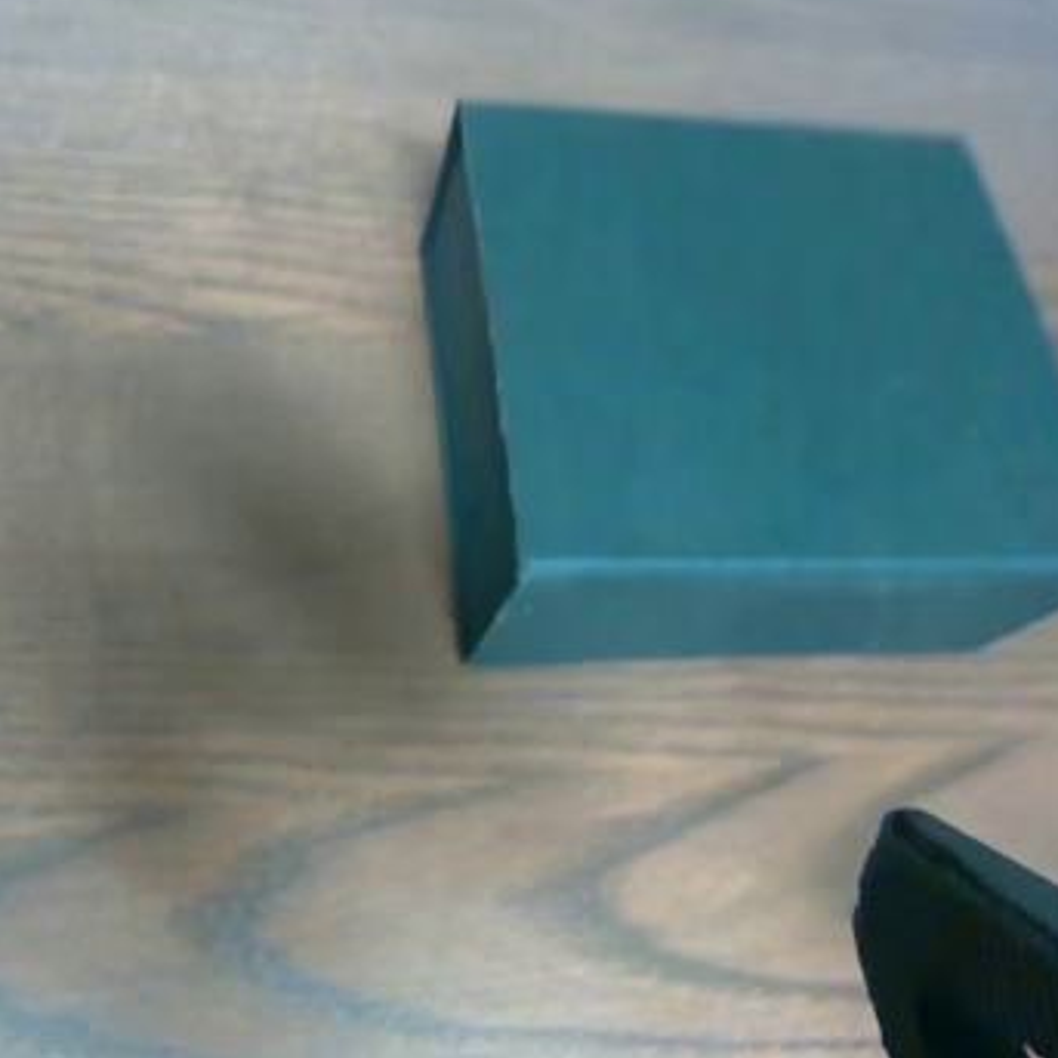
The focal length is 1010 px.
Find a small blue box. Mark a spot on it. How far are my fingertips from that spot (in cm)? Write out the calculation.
Where the fingertips would meet: at (382, 861), depth ≈ 9.5 cm
Small blue box: at (766, 448), depth ≈ 30.5 cm
Forward = object depth − fingertip depth = 30.5 − 9.5 = 21.0 cm
Right of the fingertips ≈ 11.5 cm
Down from the fingertips ≈ -5.1 cm
Distance = √(forward² + right² + down²) = √(21.0² + 11.5² + (-5.1)²) = 24.5 cm
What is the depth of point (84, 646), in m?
0.328
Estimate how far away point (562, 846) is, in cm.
32.4
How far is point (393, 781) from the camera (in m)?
0.325
